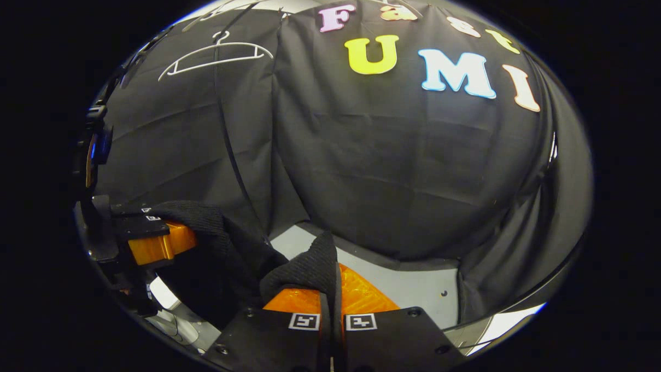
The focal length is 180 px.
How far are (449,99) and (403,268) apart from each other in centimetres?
96.5

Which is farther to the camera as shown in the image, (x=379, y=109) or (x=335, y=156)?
(x=335, y=156)

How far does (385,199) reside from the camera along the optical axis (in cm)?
81.1

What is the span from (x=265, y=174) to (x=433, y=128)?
93.9 centimetres

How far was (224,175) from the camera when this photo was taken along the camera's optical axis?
0.83m

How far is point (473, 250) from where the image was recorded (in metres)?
0.64

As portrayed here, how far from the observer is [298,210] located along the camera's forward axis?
126.5cm

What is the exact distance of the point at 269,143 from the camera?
100.5cm

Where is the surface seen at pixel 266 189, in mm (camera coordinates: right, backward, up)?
(-399, -1042, -23)

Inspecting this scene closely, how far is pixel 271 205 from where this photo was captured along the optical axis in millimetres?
1117

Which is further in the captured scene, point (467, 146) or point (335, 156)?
point (335, 156)

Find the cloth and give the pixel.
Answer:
[308, 269]

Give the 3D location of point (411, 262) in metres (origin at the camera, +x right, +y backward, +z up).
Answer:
(0.458, -0.828, -0.487)

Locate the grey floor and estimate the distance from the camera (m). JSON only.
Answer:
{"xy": [417, 286], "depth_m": 0.677}

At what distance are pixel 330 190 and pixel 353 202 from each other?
14.8cm

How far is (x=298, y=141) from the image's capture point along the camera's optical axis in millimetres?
971

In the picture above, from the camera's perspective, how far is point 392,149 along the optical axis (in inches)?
28.27

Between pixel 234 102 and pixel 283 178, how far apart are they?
0.64 m

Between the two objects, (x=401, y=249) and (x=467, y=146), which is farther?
(x=401, y=249)
